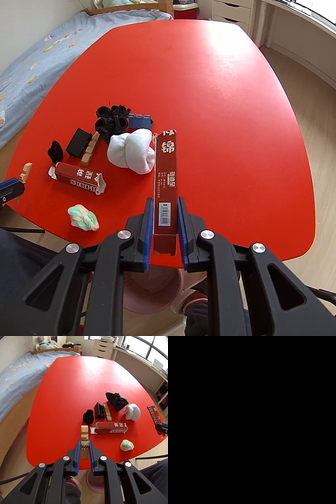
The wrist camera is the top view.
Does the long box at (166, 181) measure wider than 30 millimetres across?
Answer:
No.
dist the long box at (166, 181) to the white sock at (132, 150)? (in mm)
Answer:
65
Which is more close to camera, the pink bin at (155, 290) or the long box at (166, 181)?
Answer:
long box
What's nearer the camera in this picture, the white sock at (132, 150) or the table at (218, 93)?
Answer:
white sock
